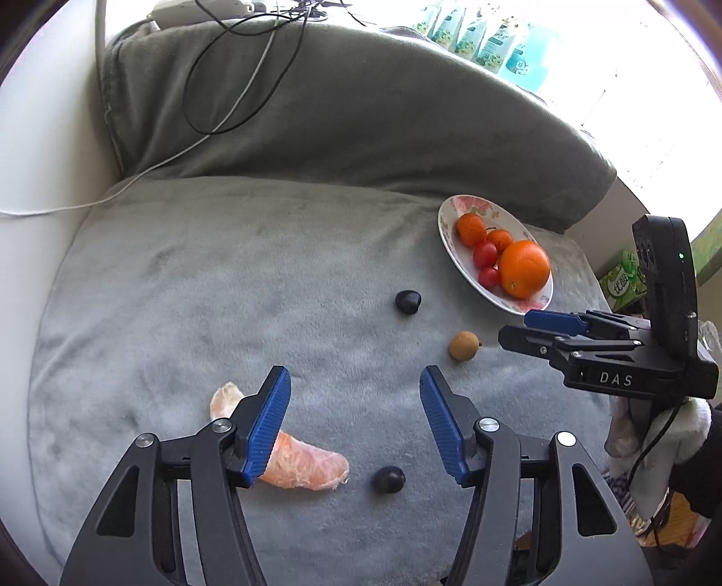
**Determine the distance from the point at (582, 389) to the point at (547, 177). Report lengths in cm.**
38.7cm

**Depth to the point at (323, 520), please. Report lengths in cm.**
14.7cm

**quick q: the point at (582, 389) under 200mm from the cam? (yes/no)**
Yes

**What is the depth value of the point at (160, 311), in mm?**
194mm

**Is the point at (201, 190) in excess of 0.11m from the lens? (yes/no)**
Yes

